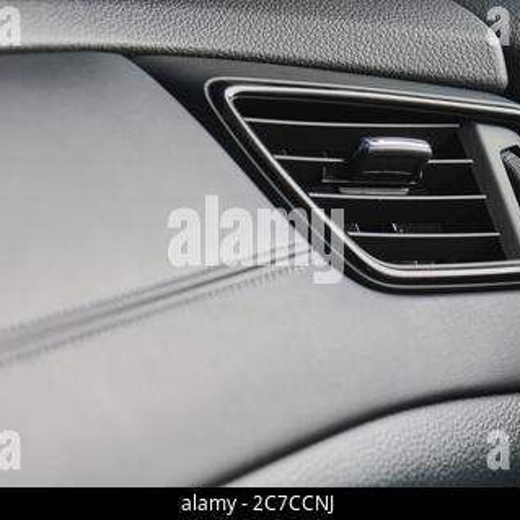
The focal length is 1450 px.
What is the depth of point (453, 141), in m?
0.65
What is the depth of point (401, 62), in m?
0.65
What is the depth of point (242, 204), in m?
0.57
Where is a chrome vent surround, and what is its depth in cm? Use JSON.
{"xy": [423, 201], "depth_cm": 62.7}
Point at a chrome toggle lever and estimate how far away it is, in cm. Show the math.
Location: (390, 160)
Endpoints: (349, 163), (431, 157)
Size in pixels = sqrt((431 - 349)^2 + (163 - 157)^2) = 82 px
Physical size: about 3.5 cm
Distance = focal length * physical size / size in pixels = 1450 * 3.5 / 82 = 61.9 cm
